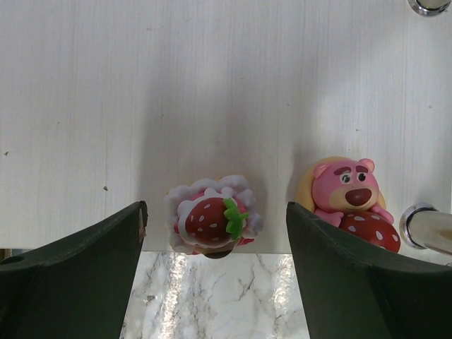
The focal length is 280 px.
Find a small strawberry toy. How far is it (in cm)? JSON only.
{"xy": [214, 218], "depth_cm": 13.3}
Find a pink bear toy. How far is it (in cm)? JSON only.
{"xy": [346, 187], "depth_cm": 14.8}
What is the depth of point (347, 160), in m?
0.156
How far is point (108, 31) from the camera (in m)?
0.179
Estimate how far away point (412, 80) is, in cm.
18.7
